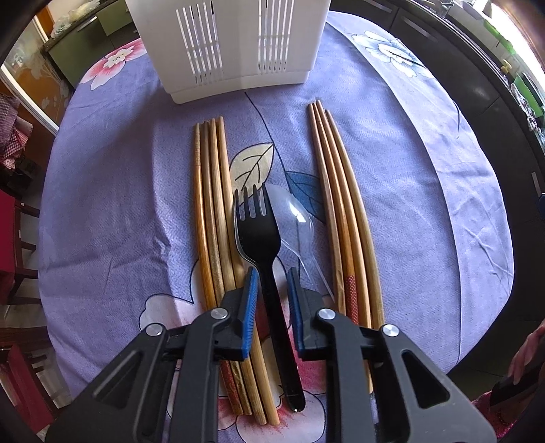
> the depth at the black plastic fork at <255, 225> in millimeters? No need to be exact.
127
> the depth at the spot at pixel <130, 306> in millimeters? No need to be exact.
119
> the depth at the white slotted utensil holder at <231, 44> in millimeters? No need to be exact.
111
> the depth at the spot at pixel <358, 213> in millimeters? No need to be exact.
139
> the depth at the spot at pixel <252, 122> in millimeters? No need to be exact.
156
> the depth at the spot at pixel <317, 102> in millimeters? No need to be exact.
163
